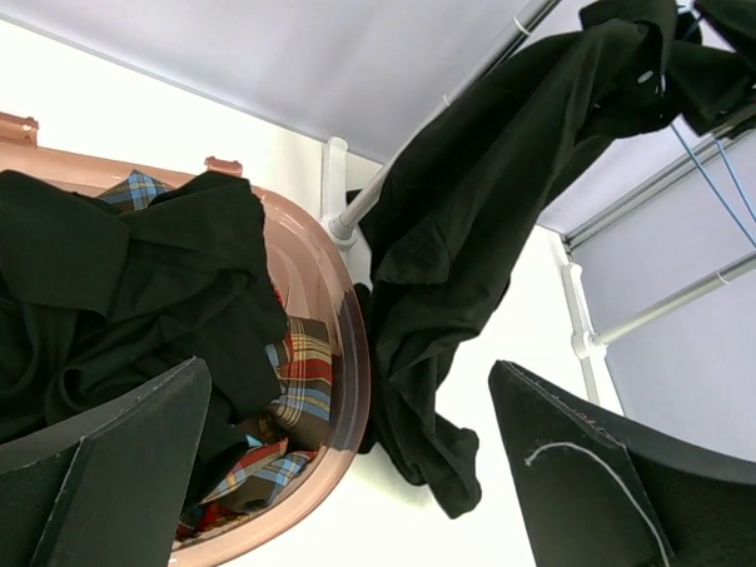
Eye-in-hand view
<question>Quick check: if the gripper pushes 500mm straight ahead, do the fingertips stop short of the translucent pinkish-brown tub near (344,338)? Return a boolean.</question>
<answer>False</answer>
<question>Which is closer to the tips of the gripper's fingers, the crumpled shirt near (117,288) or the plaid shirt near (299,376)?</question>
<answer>The crumpled shirt</answer>
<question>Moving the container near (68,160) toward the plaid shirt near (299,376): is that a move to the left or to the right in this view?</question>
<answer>Right</answer>
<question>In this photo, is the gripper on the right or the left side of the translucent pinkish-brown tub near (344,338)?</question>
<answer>Right</answer>
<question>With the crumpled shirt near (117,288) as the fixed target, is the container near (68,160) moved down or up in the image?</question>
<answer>Down</answer>
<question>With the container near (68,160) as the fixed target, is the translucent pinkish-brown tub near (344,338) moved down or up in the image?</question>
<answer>Up</answer>
